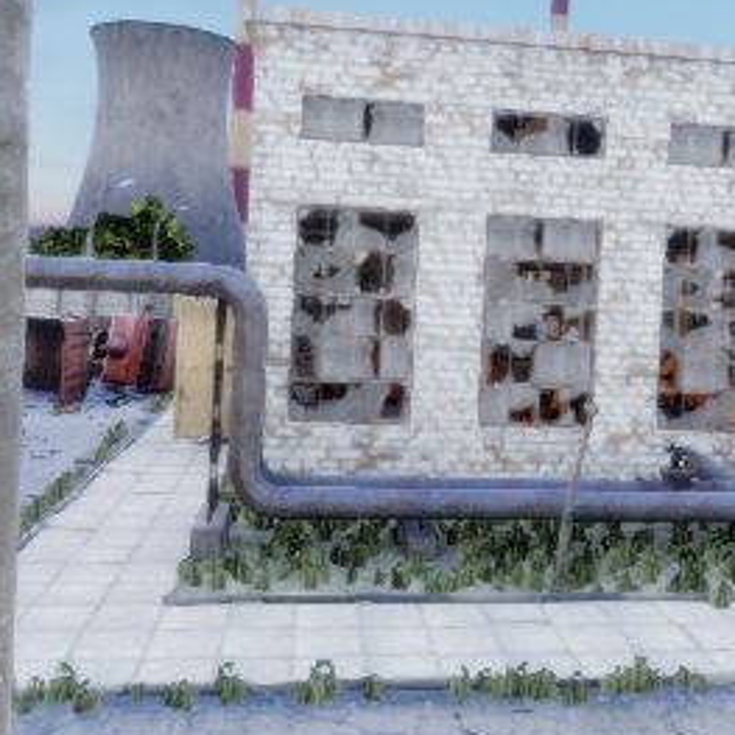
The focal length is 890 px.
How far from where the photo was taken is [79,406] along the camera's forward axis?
32455 mm

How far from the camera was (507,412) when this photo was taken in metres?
24.7

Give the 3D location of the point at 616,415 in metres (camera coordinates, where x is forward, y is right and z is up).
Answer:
(21.77, 6.19, -1.10)

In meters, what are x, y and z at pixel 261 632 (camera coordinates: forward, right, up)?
(13.76, -1.48, -3.81)

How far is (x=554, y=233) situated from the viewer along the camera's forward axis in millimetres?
38555

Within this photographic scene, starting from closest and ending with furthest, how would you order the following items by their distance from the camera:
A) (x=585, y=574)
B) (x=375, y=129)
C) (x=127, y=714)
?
1. (x=127, y=714)
2. (x=585, y=574)
3. (x=375, y=129)

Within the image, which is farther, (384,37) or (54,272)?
(384,37)

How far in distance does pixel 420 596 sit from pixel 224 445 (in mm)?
13642

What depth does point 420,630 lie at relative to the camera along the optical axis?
14.0 meters

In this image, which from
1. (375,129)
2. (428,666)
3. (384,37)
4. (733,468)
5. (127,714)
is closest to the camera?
(127,714)

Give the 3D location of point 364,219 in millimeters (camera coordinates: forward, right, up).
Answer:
(38034, 10, 6480)

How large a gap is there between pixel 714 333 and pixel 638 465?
2125 inches

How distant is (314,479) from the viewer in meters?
18.2

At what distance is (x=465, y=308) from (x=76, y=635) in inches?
444

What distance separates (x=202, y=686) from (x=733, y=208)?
16.7 metres

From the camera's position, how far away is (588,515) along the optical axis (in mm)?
17385

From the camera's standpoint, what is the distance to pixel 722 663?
42.5 ft

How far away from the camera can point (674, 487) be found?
18513 mm

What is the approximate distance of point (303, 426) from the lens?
21.4 m

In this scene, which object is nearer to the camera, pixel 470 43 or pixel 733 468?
pixel 470 43

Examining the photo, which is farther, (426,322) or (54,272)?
(426,322)

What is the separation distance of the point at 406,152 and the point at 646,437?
30.0 feet

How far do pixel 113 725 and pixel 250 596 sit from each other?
4.07 metres
